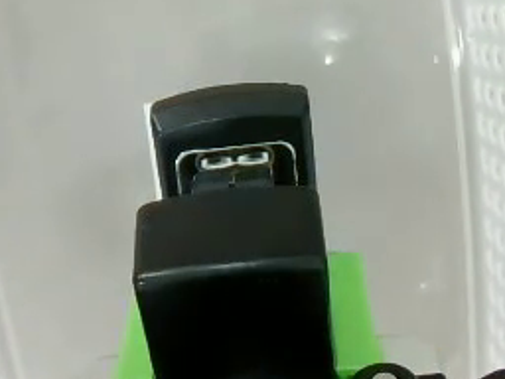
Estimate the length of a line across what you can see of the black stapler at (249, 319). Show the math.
True size ≈ 2.6 cm
Opposite edges: (144, 330), (330, 311)
Size in the image = sqrt((330 - 144)^2 + (330 - 311)^2) = 187 px
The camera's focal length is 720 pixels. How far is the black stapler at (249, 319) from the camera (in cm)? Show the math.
Distance = focal length * true size / size in the image = 720 * 2.6 / 187 = 10.0 cm
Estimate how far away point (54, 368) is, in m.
0.274
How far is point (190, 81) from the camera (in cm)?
24.9
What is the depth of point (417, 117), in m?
0.240
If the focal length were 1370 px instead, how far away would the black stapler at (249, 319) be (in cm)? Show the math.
Distance = focal length * true size / size in the image = 1370 * 2.6 / 187 = 19.0 cm
